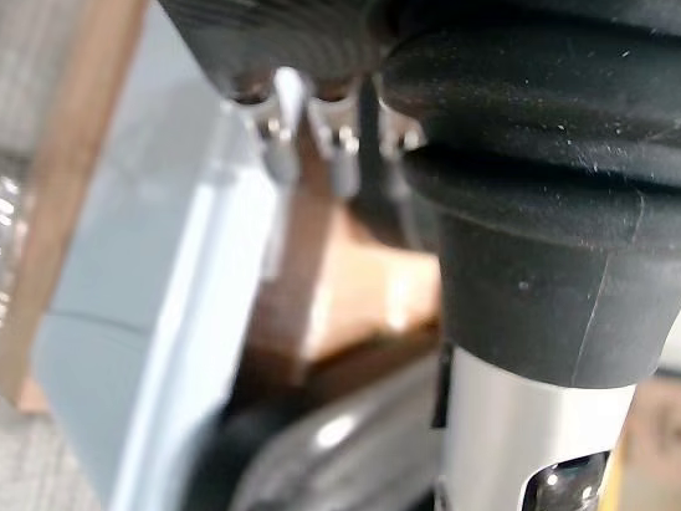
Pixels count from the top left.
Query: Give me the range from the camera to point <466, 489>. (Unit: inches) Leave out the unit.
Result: 4.3
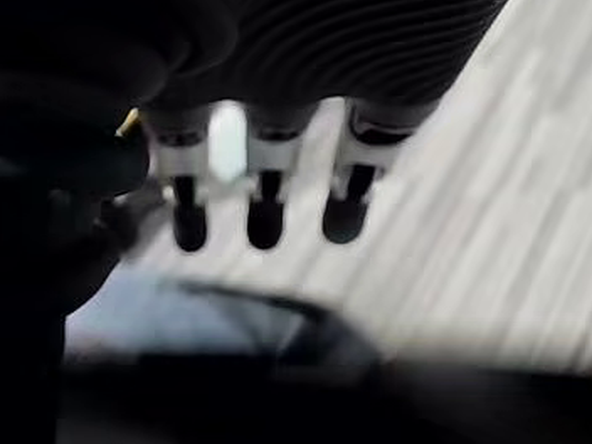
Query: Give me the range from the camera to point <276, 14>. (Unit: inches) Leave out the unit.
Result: 3.0
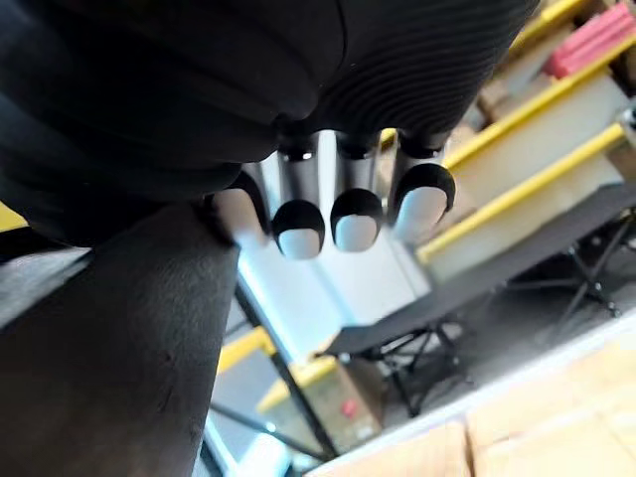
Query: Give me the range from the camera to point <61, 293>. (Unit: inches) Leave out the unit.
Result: 2.5
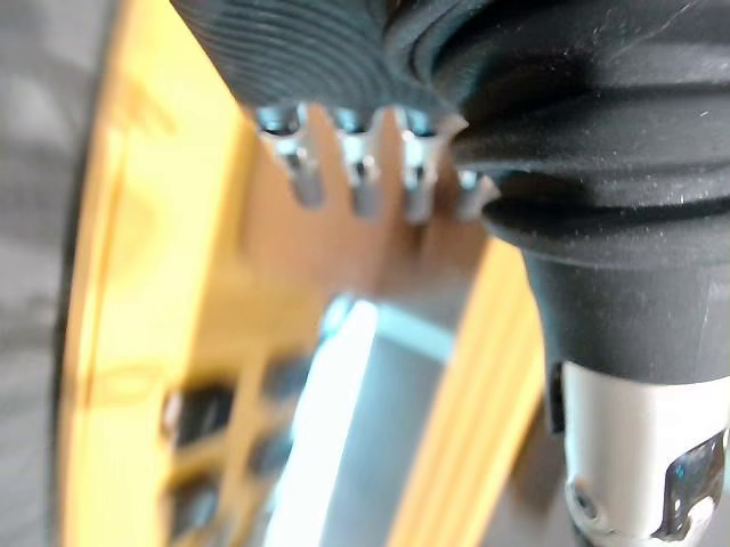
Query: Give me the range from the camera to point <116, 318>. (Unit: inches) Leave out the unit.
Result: 18.2
